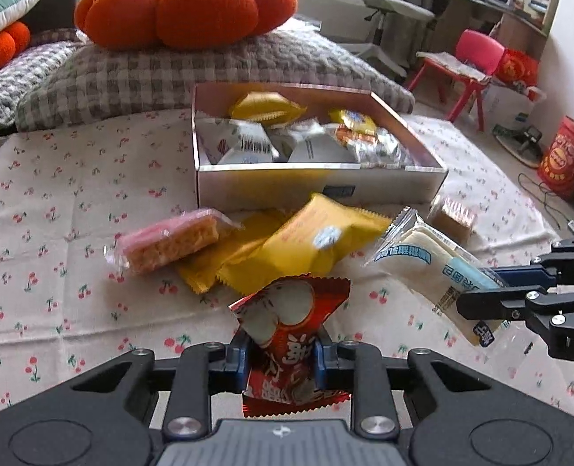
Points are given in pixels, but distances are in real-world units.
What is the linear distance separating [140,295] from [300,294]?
14.6cm

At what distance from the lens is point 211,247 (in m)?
0.241

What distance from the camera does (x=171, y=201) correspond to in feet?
0.943

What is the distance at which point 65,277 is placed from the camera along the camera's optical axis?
0.215 m

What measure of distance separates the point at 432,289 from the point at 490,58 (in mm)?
1690

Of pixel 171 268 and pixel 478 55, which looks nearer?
pixel 171 268

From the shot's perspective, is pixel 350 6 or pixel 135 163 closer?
pixel 135 163

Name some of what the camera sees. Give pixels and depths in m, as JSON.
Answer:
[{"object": "red snack packet", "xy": [290, 329], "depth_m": 0.121}, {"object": "cherry-print cloth", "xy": [40, 262], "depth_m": 0.218}]

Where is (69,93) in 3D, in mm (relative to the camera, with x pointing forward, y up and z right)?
(337, 193, -287)

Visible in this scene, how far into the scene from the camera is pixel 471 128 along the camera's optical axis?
1442mm

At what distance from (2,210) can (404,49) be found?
229.2cm

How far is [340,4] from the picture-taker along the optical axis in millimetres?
1906

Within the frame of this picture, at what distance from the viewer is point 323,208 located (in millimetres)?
240

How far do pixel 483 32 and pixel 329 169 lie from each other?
6.193 ft

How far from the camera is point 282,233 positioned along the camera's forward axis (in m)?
0.221

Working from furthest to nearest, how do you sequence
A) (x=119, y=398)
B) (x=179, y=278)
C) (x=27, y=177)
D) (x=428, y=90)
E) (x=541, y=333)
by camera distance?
(x=428, y=90), (x=27, y=177), (x=179, y=278), (x=541, y=333), (x=119, y=398)

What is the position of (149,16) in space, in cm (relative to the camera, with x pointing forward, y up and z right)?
(33.4, 28.9, -17.6)

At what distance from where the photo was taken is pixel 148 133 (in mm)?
358
